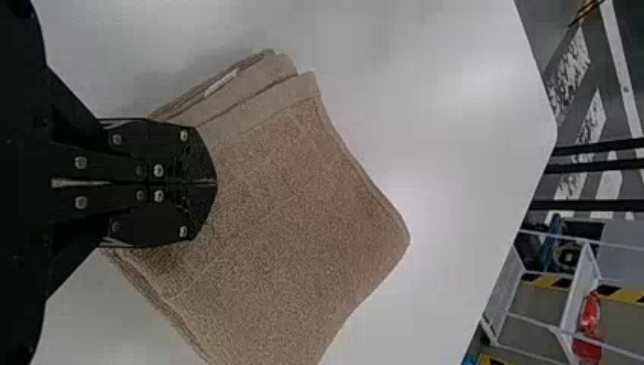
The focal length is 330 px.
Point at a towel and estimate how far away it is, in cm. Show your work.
Position in the image: (296, 221)
Edge pixels: (160, 309), (339, 138)
Span in pixels = √((339 − 160)² + (309 − 138)²) = 248 px
Physical span ≈ 16.6 cm
Distance from the camera = focal length × physical span / span in pixels = 330 × 16.6 / 248 = 22.1 cm
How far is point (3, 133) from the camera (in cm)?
9.5
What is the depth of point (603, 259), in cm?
192.8
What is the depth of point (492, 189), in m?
0.463
